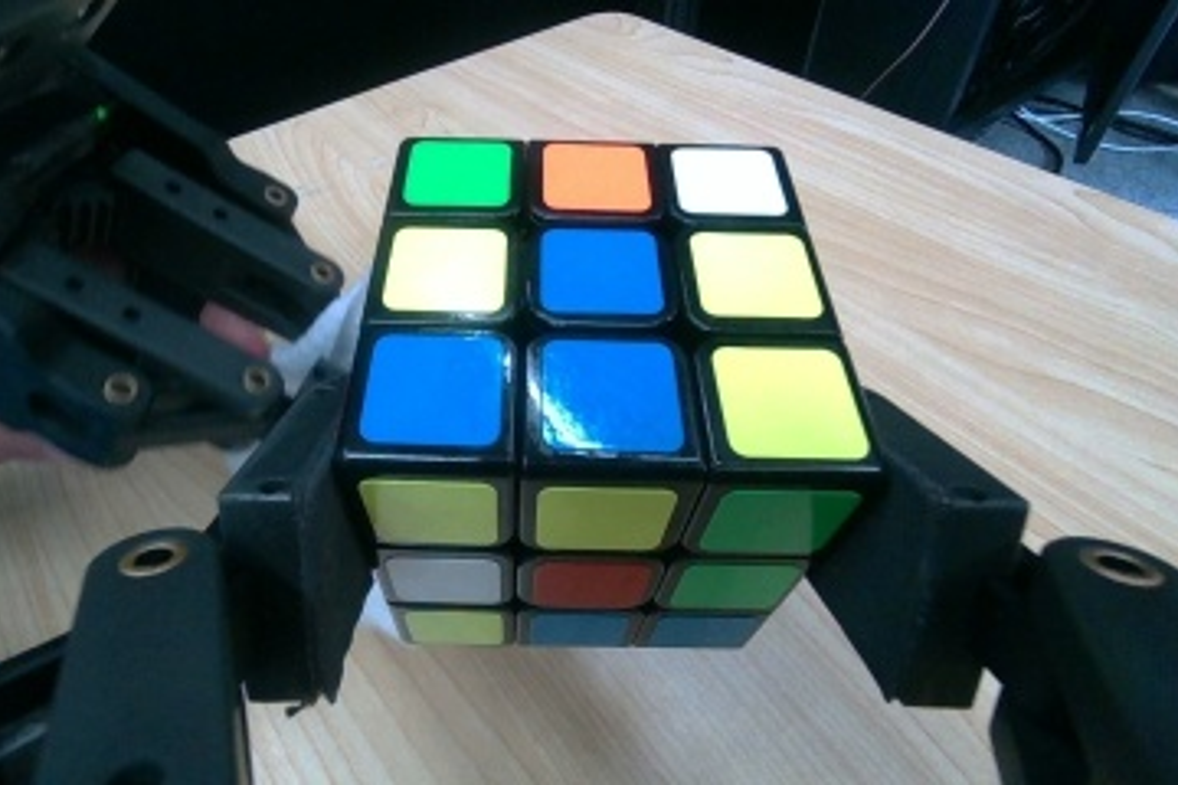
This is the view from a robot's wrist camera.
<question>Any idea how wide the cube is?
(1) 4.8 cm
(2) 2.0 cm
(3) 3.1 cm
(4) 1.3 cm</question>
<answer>1</answer>
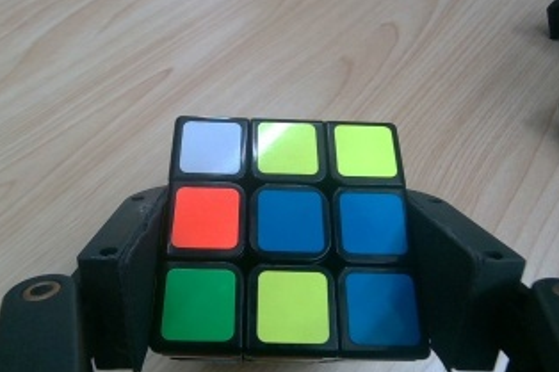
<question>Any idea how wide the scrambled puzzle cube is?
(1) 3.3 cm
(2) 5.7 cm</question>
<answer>2</answer>
